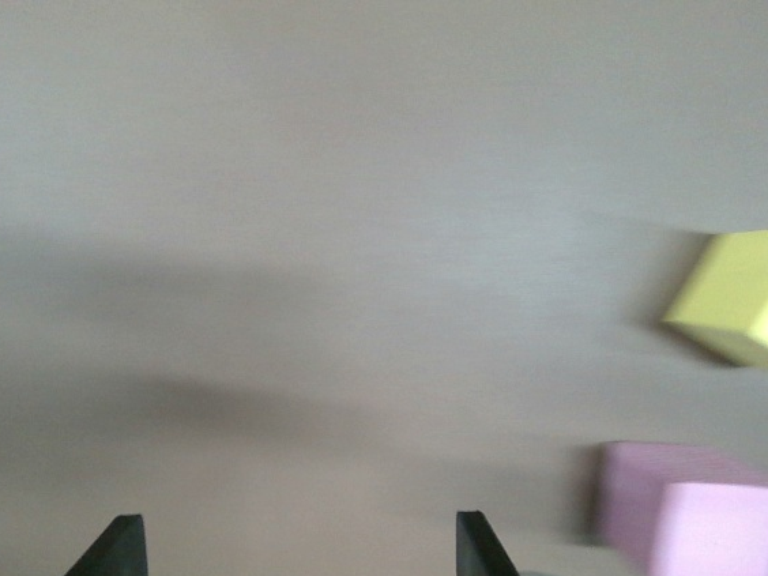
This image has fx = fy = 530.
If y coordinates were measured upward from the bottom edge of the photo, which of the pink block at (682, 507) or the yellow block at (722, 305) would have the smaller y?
the pink block

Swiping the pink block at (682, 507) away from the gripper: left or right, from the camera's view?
right

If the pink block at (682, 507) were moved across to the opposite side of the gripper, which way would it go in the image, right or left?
left

